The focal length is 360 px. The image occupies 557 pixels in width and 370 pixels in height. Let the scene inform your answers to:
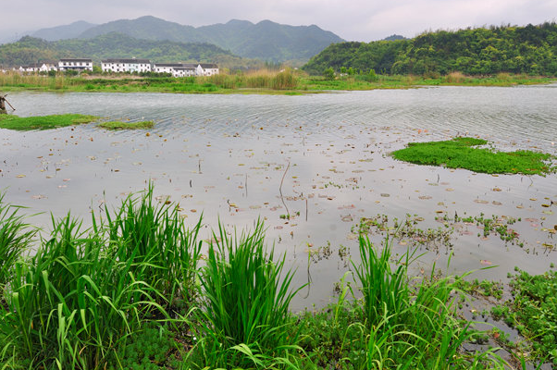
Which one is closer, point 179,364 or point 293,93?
point 179,364

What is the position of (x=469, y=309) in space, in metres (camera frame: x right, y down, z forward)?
(2.36, 1.54, 4.39)

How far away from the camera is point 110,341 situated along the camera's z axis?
3219 mm

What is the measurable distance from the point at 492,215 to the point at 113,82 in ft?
196

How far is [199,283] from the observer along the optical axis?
4.62 m

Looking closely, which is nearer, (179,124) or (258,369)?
(258,369)

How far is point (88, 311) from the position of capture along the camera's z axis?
324cm

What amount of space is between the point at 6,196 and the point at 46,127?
459 inches

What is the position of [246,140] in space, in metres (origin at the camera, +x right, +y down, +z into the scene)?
(-1.41, -1.99, 15.69)

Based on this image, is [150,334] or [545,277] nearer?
[150,334]

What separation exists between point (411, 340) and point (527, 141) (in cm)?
1544

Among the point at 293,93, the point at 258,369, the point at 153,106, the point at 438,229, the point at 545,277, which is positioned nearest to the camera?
the point at 258,369

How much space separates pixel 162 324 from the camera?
4.19 meters

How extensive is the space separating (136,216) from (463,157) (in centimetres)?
1081

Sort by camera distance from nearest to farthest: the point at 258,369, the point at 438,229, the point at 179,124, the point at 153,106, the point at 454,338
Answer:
1. the point at 258,369
2. the point at 454,338
3. the point at 438,229
4. the point at 179,124
5. the point at 153,106

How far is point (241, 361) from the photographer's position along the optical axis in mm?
3174

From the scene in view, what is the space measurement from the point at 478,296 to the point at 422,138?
1248cm

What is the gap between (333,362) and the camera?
356cm

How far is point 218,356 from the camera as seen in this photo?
3129 millimetres

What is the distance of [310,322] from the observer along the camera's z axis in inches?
160

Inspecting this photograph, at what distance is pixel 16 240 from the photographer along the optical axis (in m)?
4.24

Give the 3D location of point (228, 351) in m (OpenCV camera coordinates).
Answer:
(-0.43, 1.46, 3.17)

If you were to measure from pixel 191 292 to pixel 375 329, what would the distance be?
2290 mm
